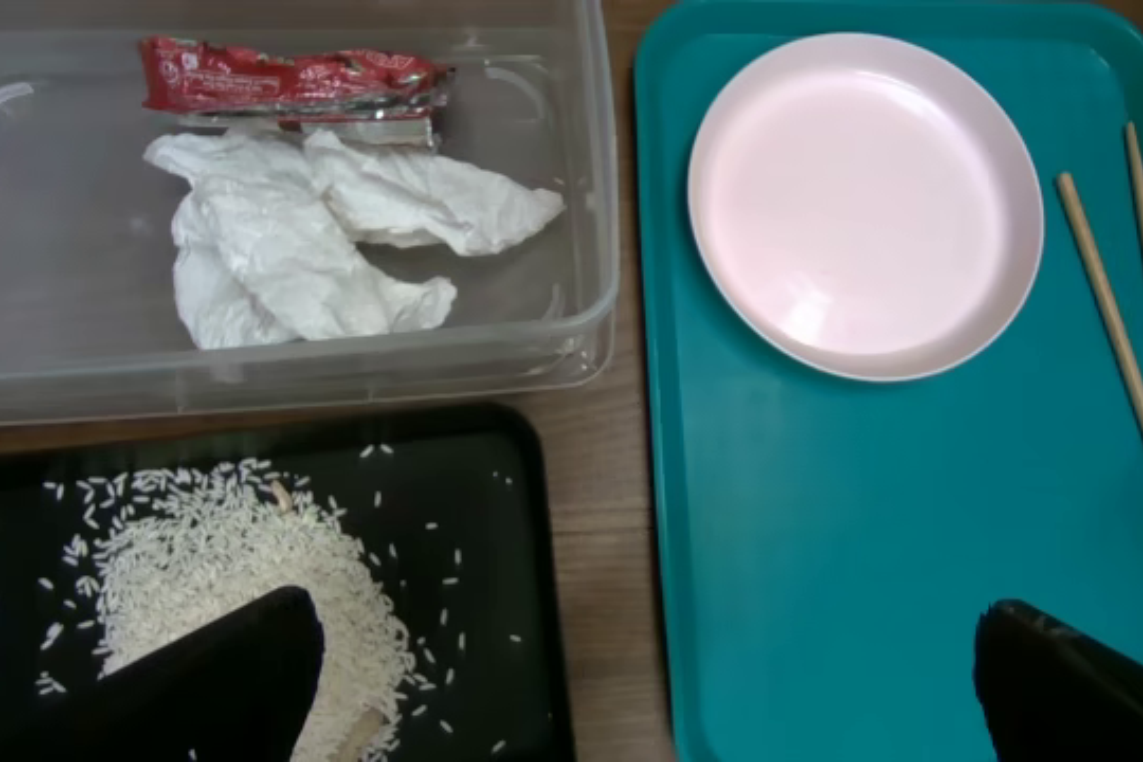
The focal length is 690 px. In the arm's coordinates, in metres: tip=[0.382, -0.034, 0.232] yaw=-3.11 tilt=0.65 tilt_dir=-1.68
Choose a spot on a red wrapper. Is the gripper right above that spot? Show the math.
Red wrapper: at (350, 85)
Going straight down, the gripper lands at: (592, 543)
Offset right in the picture ≈ -0.115 m
Offset up in the picture ≈ 0.200 m
Picture right, in the arm's axes = (cos(yaw), sin(yaw)) = (cos(-3.11), sin(-3.11)) = (-1.000, -0.032)
Picture up, in the arm's axes = (-sin(yaw), cos(yaw)) = (0.032, -1.000)
Move = offset right · picture right + offset up · picture up = -0.115 · (-1.000, -0.032) + 0.200 · (0.032, -1.000) = (0.121, -0.196) m
Goal = tip + move = (0.382, -0.034) + (0.121, -0.196) = (0.503, -0.230) m
Length of the move = √(0.121² + (-0.196)²) = 0.230 m
Lined up (within 0.02 m)? 0.230 ≥ 0.02, so no
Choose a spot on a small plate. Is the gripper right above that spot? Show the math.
Small plate: at (868, 210)
Going straight down, the gripper lands at: (592, 543)
Offset right in the picture ≈ 0.143 m
Offset up in the picture ≈ 0.175 m
Picture right, in the arm's axes = (cos(yaw), sin(yaw)) = (cos(-3.11), sin(-3.11)) = (-1.000, -0.032)
Picture up, in the arm's axes = (-sin(yaw), cos(yaw)) = (0.032, -1.000)
Move = offset right · picture right + offset up · picture up = 0.143 · (-1.000, -0.032) + 0.175 · (0.032, -1.000) = (-0.137, -0.180) m
Goal = tip + move = (0.382, -0.034) + (-0.137, -0.180) = (0.245, -0.214) m
Length of the move = √((-0.137)² + (-0.180)²) = 0.226 m
Lined up (within 0.02 m)? 0.226 ≥ 0.02, so no
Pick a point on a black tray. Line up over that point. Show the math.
Black tray: at (460, 479)
Going straight down, the gripper lands at: (592, 543)
Offset right in the picture ≈ -0.062 m
Offset up in the picture ≈ 0.029 m
Picture right, in the arm's axes = (cos(yaw), sin(yaw)) = (cos(-3.11), sin(-3.11)) = (-1.000, -0.032)
Picture up, in the arm's axes = (-sin(yaw), cos(yaw)) = (0.032, -1.000)
Move = offset right · picture right + offset up · picture up = -0.062 · (-1.000, -0.032) + 0.029 · (0.032, -1.000) = (0.063, -0.027) m
Goal = tip + move = (0.382, -0.034) + (0.063, -0.027) = (0.445, -0.061) m
Length of the move = √(0.063² + (-0.027)²) = 0.069 m
Lined up to begin with (within 0.02 m)? 0.069 ≥ 0.02, so no
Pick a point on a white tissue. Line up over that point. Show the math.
White tissue: at (411, 200)
Going straight down, the gripper lands at: (592, 543)
Offset right in the picture ≈ -0.083 m
Offset up in the picture ≈ 0.147 m
Picture right, in the arm's axes = (cos(yaw), sin(yaw)) = (cos(-3.11), sin(-3.11)) = (-1.000, -0.032)
Picture up, in the arm's axes = (-sin(yaw), cos(yaw)) = (0.032, -1.000)
Move = offset right · picture right + offset up · picture up = -0.083 · (-1.000, -0.032) + 0.147 · (0.032, -1.000) = (0.088, -0.144) m
Goal = tip + move = (0.382, -0.034) + (0.088, -0.144) = (0.470, -0.178) m
Length of the move = √(0.088² + (-0.144)²) = 0.169 m
Lined up to begin with (within 0.02 m)? 0.169 ≥ 0.02, so no
